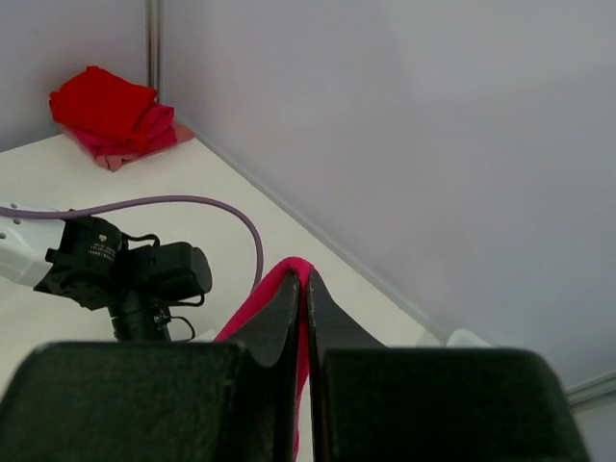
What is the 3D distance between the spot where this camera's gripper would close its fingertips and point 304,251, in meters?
0.705

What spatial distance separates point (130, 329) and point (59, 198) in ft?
1.588

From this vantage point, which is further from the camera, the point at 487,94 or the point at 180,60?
the point at 180,60

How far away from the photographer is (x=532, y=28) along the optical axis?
19.11 inches

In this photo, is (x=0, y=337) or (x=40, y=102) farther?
(x=40, y=102)

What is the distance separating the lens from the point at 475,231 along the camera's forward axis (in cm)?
67.3

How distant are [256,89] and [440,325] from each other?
655 millimetres

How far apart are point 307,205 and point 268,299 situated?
75.7 centimetres

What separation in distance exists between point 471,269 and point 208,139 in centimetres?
70.5

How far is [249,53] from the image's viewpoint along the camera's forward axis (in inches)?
30.60

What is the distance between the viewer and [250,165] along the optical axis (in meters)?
0.947

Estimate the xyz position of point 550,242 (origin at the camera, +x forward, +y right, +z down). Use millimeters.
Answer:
(605, 389, 18)

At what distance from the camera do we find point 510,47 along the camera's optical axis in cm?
50.9

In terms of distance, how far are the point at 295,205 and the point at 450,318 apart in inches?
17.04

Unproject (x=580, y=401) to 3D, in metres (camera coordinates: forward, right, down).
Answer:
(0.691, 0.503, 0.317)

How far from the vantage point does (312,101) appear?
29.33 inches

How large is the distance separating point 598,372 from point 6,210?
35.31 inches

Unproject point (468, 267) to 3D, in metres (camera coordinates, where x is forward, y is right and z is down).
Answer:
(0.719, 0.304, 0.070)

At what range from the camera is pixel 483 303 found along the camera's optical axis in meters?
0.739

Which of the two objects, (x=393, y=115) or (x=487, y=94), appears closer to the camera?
(x=487, y=94)

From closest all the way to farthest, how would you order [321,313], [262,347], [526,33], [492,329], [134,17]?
[262,347] < [321,313] < [526,33] < [492,329] < [134,17]

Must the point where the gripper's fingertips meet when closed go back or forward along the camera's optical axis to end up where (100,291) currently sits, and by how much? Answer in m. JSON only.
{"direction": "forward", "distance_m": 0.236}

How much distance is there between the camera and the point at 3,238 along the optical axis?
1.095 ft

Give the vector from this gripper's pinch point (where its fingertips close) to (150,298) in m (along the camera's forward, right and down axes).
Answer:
(0.273, -0.176, 0.059)

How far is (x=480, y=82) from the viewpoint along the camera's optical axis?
0.552m

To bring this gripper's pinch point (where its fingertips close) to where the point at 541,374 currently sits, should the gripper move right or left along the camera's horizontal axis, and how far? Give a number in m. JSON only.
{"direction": "right", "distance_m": 0.023}

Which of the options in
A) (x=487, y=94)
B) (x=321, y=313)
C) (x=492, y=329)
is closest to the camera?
(x=321, y=313)
